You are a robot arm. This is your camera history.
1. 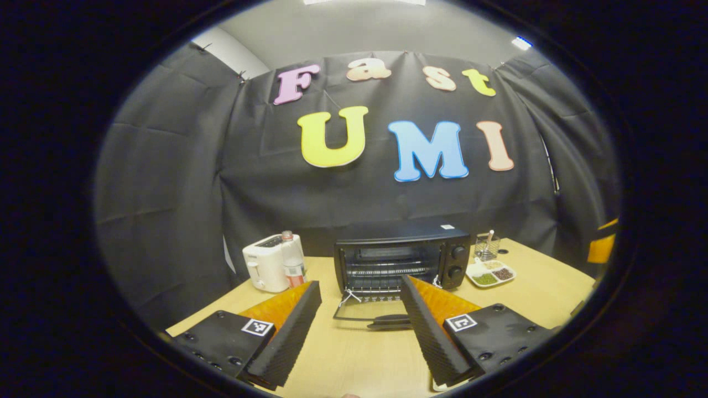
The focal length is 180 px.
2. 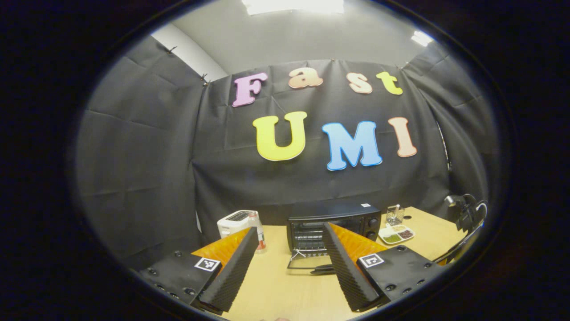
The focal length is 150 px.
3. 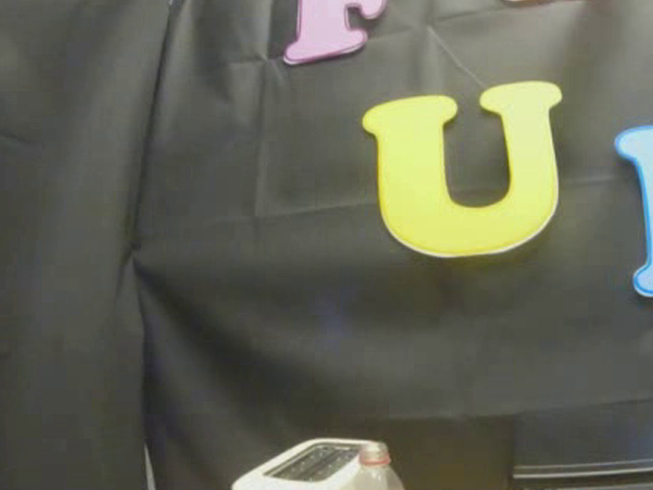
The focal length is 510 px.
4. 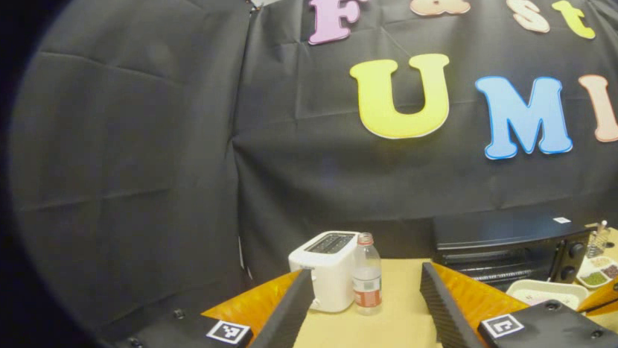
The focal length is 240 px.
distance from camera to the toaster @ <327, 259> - 48.7 cm
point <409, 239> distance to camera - 74.4 cm
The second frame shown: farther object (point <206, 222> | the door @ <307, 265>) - Point <206, 222>
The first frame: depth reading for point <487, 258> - 51.1 cm
